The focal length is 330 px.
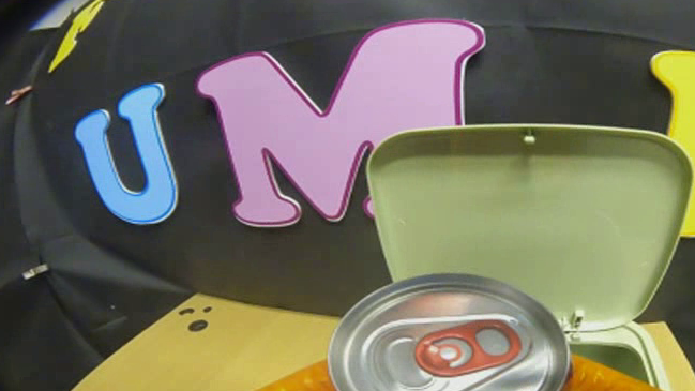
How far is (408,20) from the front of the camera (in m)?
0.28

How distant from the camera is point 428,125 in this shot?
33.2 centimetres

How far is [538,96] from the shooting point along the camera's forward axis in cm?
27.0

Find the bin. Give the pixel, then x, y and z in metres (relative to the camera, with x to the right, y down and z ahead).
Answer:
[637,346], at (0.208, 0.124, 0.139)

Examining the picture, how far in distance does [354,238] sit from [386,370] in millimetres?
361

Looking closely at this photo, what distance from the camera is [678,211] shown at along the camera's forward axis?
11.7 centimetres

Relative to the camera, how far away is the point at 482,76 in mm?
285

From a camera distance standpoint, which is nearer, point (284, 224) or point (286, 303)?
point (284, 224)

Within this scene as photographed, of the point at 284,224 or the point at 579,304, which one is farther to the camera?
the point at 284,224

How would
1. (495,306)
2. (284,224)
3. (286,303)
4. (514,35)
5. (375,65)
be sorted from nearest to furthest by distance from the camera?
(495,306), (514,35), (375,65), (284,224), (286,303)

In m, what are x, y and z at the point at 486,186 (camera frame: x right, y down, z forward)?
(0.081, -0.007, 0.179)

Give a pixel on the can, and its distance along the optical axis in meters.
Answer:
(450, 359), 0.086 meters

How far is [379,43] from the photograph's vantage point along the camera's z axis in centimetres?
30.8

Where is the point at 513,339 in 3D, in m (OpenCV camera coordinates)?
(0.052, 0.053, 0.085)

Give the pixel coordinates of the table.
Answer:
[193, 357]

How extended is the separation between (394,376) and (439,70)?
30.8cm

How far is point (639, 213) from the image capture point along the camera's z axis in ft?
0.44

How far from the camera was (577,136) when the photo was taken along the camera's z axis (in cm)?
14.0

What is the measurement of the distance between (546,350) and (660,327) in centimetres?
60.9

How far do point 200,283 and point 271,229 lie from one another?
0.39 meters
